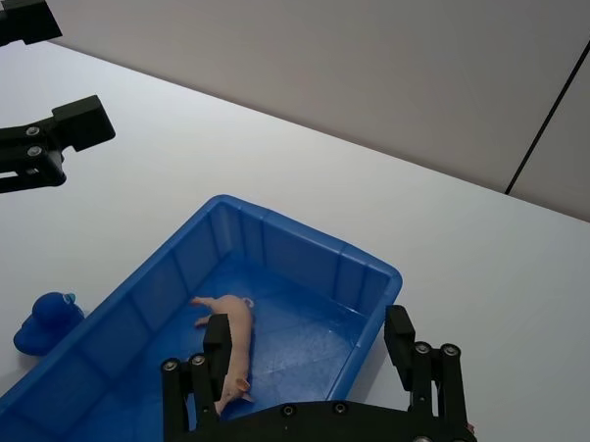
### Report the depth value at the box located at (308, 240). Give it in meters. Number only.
0.318

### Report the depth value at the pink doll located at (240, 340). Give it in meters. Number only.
0.298

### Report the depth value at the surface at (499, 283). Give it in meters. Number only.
0.369

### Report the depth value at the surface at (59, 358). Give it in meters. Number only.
0.249

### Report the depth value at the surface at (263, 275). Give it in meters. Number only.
0.371

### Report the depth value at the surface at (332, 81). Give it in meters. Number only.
0.489

